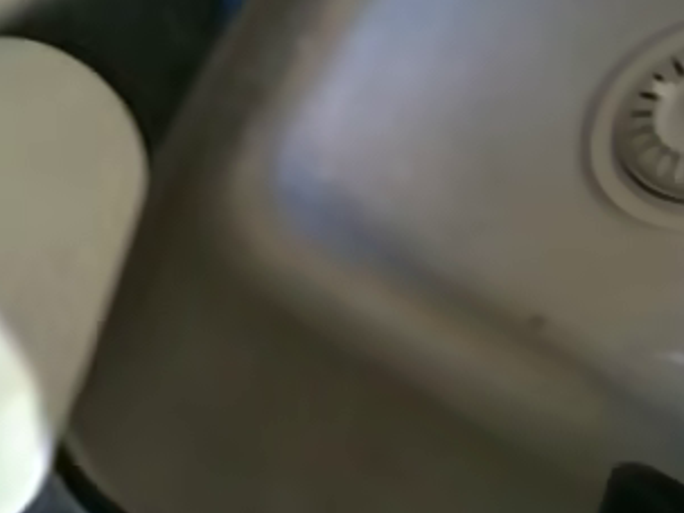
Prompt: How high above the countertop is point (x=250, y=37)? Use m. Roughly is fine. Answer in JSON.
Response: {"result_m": 0.00}

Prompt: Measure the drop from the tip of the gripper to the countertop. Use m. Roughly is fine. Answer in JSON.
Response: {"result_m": 0.10}

